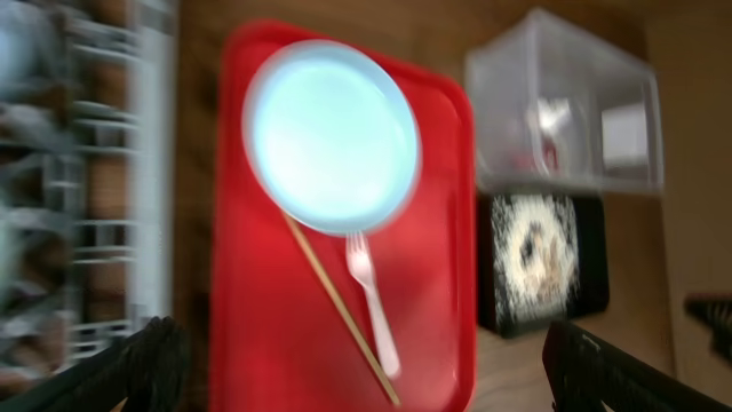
Input: how far to the red tray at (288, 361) from gripper tips in each direction
Round it.
Output: Left 7 cm, down 20 cm, forward 17 cm.
Input: With respect to the gripper, is the thin wooden chopstick located on the left or on the right?
Output: Left.
